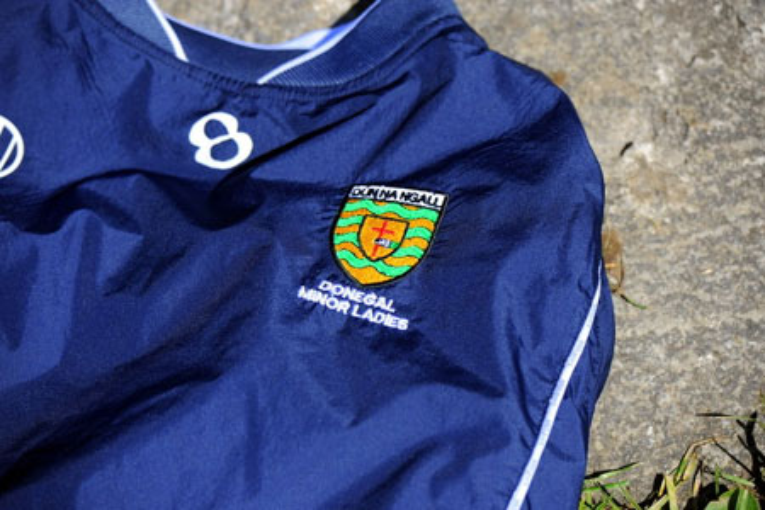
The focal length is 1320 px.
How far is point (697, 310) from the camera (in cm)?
97.8
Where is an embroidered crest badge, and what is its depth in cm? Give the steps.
Position in the image: (385, 232)
Edges: (339, 264), (439, 192)
Apparent size = √((439 − 339)² + (264 − 192)²) = 123 px
Physical size ≈ 8.0 cm
Depth = focal length × physical size ÷ apparent size = 1320 × 8.0 ÷ 123 = 85.9 cm
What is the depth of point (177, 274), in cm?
84.6
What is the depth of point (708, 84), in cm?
102.5
